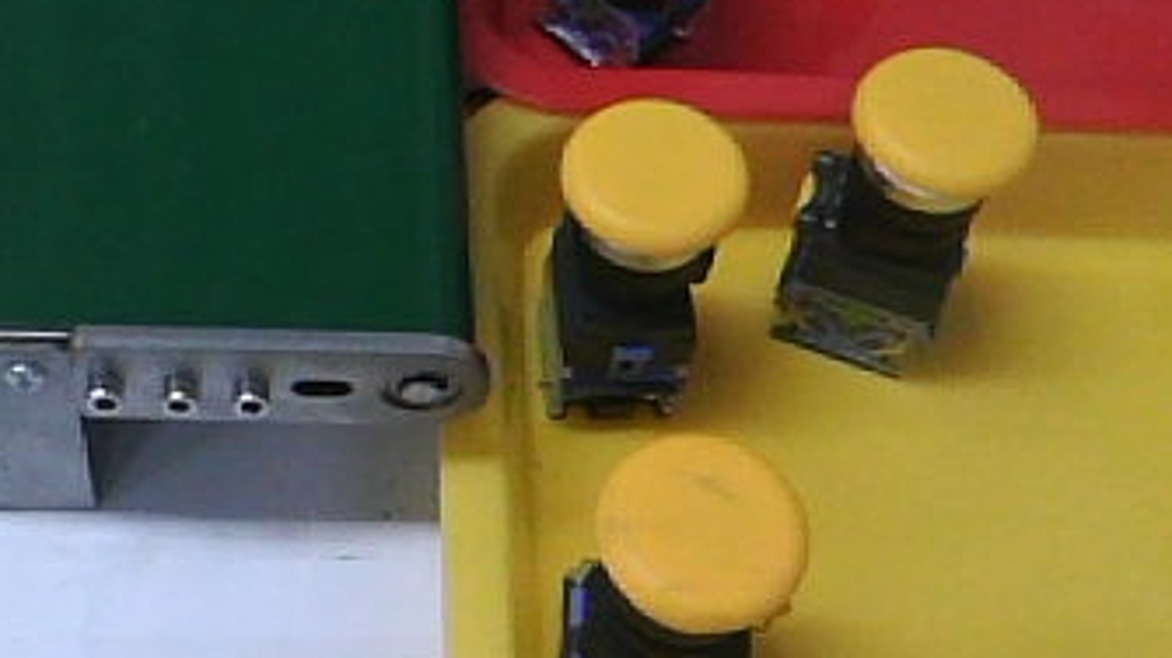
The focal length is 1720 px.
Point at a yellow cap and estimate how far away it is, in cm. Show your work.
Position in the image: (704, 533)
Opposite edges: (596, 533), (806, 533)
Span in the image = 806 − 596 = 210 px
Actual span ≈ 3.7 cm
Depth = focal length × actual span ÷ span in the image = 1720 × 3.7 ÷ 210 = 30.3 cm
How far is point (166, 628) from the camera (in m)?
0.371
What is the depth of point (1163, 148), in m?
0.413
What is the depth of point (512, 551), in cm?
35.7
